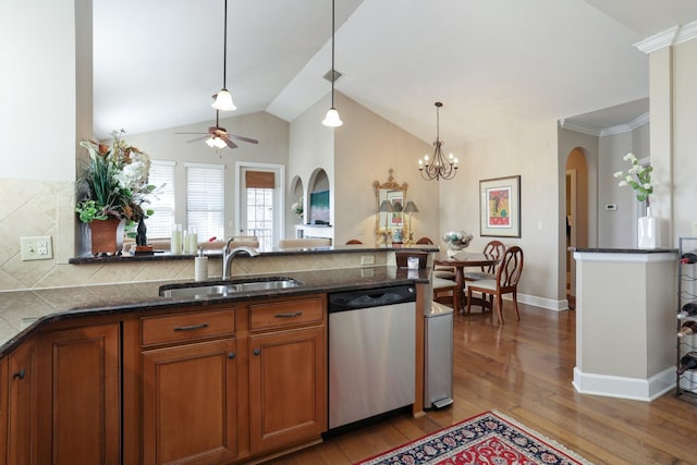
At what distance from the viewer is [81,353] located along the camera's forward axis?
141cm

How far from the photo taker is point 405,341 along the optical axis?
216 cm

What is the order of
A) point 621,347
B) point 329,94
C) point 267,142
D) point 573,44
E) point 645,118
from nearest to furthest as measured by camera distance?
1. point 621,347
2. point 573,44
3. point 645,118
4. point 329,94
5. point 267,142

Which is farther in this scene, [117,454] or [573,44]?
[573,44]

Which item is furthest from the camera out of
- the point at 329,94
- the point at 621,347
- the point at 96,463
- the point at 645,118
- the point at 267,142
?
the point at 267,142

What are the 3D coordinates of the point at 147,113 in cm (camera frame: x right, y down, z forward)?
(-318, -188, 539)

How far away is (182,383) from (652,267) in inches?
125

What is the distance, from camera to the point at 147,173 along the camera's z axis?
1.95 metres

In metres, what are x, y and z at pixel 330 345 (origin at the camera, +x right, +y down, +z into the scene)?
(-0.10, 0.64, 1.94)

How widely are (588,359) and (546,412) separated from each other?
2.09ft

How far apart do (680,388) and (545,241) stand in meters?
2.61

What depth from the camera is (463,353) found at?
3332 mm

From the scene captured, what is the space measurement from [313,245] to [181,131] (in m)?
4.37

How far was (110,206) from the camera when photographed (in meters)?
1.89

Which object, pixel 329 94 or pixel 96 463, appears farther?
pixel 329 94

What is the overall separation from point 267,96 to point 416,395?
18.5 ft

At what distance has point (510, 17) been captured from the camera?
3.36m

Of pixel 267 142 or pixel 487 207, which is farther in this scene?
pixel 267 142

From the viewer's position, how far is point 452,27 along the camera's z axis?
371 centimetres

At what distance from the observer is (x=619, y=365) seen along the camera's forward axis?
8.30 feet

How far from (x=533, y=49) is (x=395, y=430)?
3.90 m

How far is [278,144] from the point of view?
7.46m

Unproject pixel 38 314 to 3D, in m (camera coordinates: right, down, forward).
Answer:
(-1.21, 0.32, 1.33)
